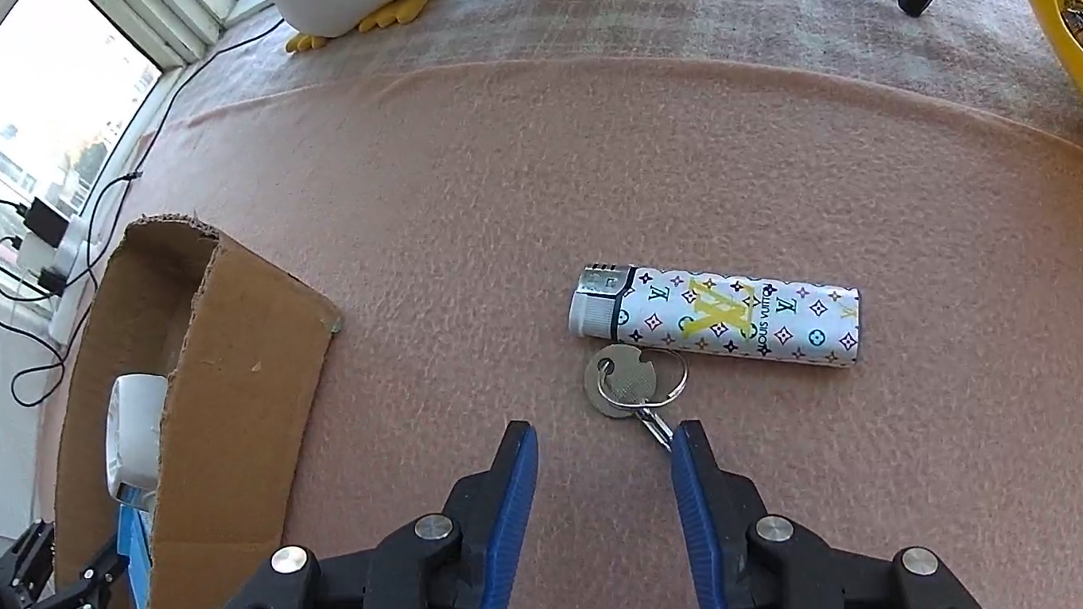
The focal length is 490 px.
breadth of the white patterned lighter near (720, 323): 0.02 m
